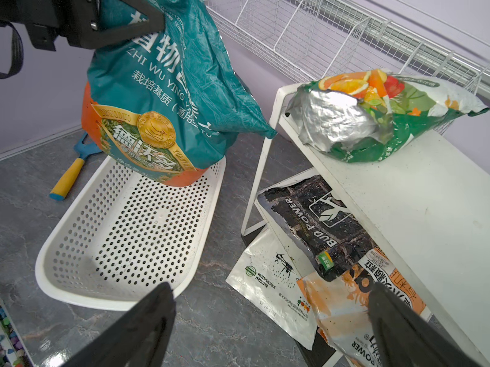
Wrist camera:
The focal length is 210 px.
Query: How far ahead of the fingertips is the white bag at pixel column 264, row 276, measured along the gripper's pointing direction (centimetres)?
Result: 24 centimetres along the approach axis.
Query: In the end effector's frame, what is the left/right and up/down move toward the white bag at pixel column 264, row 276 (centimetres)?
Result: The gripper should go 1 centimetre left and 28 centimetres down.
